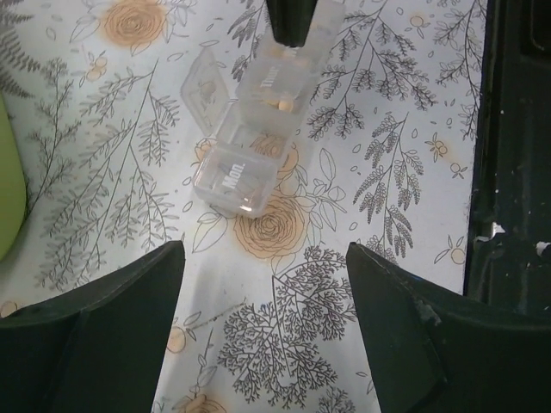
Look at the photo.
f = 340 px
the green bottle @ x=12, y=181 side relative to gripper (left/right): Left.
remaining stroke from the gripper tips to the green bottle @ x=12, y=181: 0.04 m.
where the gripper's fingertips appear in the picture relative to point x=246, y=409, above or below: Above.
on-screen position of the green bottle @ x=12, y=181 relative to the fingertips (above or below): Above.
